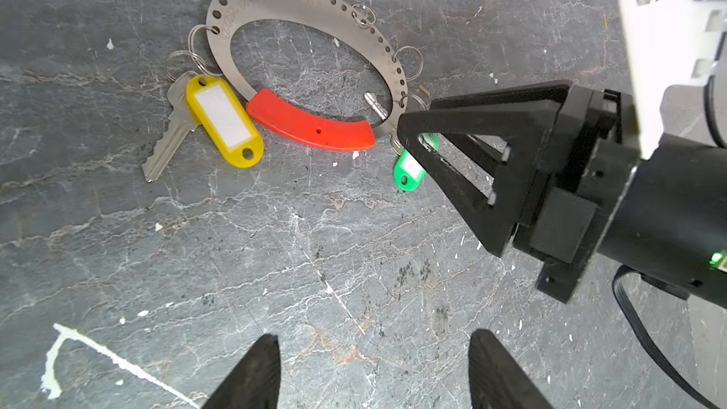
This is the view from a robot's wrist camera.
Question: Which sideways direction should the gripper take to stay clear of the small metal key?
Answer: right

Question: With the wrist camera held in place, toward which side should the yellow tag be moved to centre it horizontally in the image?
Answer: right

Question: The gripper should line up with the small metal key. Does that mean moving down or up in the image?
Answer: up

